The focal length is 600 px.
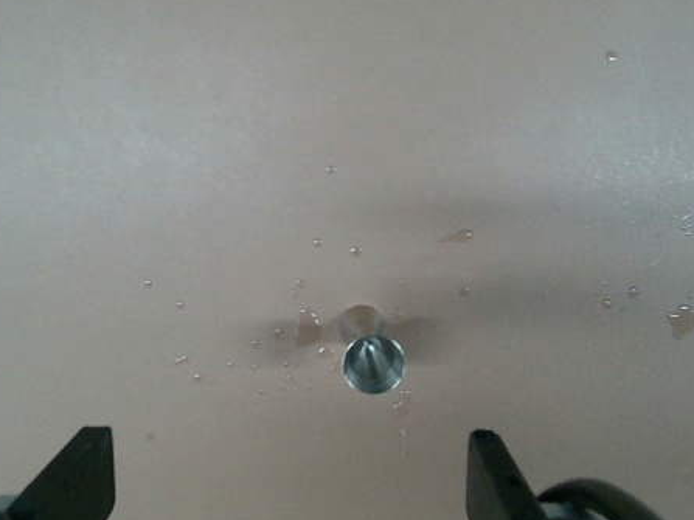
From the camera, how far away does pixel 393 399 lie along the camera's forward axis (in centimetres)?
59.1

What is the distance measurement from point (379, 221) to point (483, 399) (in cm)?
20.3

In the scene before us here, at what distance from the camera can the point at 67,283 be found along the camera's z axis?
1.825 feet

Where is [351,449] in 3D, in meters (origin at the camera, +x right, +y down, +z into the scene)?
(0.004, 0.185, 0.596)

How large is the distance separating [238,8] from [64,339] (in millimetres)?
348

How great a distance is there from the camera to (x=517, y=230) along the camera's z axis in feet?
1.891

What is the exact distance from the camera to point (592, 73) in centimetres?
56.1

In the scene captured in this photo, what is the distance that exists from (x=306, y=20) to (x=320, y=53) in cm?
3.2

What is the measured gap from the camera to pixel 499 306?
585mm

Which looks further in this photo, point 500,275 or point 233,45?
point 500,275

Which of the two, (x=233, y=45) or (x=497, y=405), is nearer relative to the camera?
(x=233, y=45)

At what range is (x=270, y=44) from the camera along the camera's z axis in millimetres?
538

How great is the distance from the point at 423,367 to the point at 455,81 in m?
0.272

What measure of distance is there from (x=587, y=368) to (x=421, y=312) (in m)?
0.175

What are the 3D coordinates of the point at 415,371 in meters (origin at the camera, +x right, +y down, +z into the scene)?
(0.066, 0.107, 0.588)

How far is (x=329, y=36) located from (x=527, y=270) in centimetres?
28.8

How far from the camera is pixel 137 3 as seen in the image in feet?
1.723

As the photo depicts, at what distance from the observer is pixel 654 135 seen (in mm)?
573

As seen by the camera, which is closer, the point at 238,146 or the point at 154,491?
the point at 238,146

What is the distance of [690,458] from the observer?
0.621 m

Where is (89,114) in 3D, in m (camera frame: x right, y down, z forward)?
(-0.235, -0.133, 0.536)
